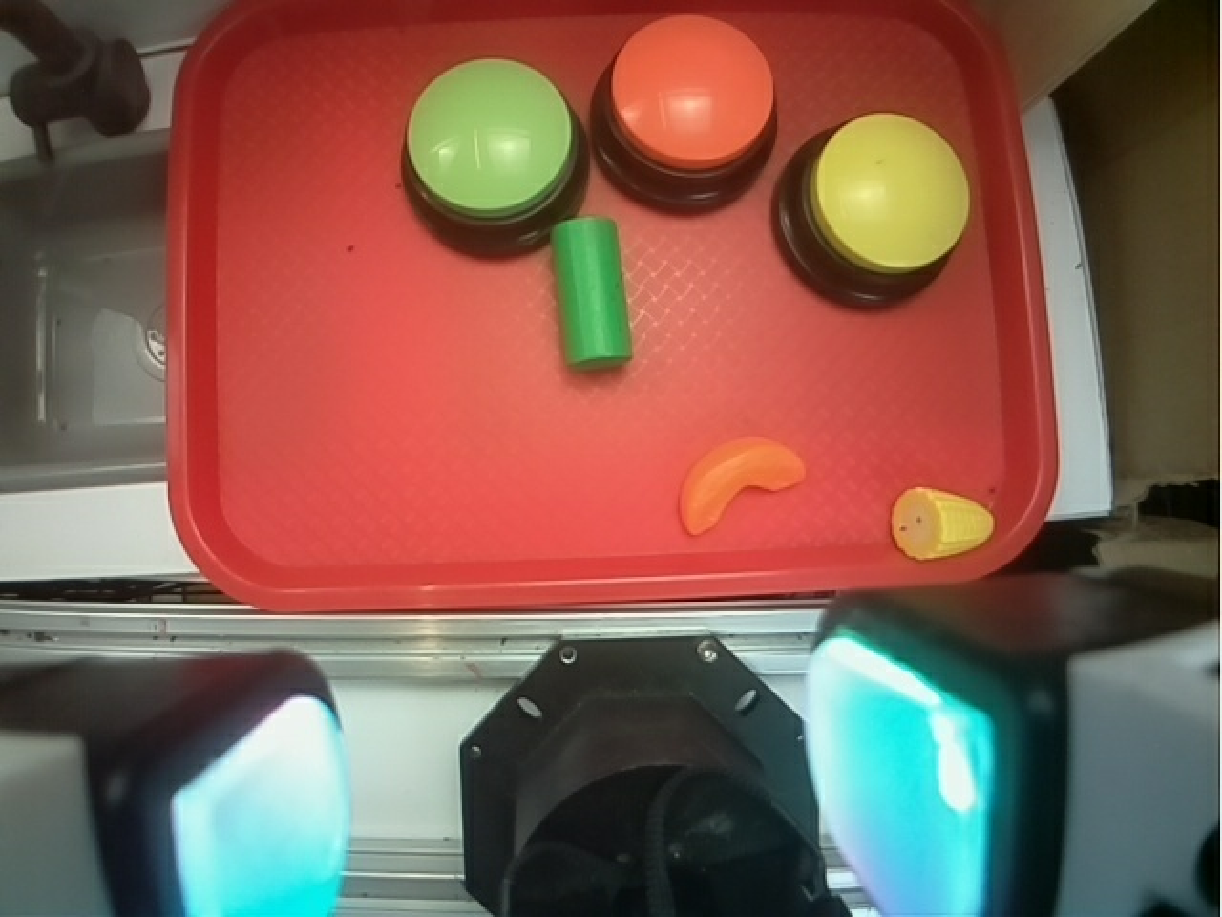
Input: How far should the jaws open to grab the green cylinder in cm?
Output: 3.0
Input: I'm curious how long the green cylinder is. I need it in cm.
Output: 6.5
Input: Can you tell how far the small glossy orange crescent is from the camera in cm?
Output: 28.4
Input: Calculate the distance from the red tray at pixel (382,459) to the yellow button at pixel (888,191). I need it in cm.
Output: 25.5
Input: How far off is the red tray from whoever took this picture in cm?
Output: 29.1
